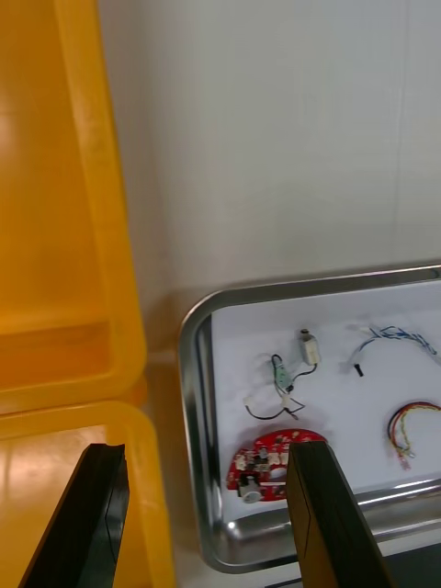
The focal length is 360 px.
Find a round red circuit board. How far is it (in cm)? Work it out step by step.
Location: (262, 472)
Endpoints: (243, 499), (293, 429)
Apparent size = sqrt((293 - 243)**2 + (499 - 429)**2) = 86 px
True size ~ 7.1 cm
Depth = focal length * true size / apparent size = 360 * 7.1 / 86 = 29.7 cm
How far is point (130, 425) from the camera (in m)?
0.20
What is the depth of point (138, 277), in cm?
24.9
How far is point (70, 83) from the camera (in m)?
0.15
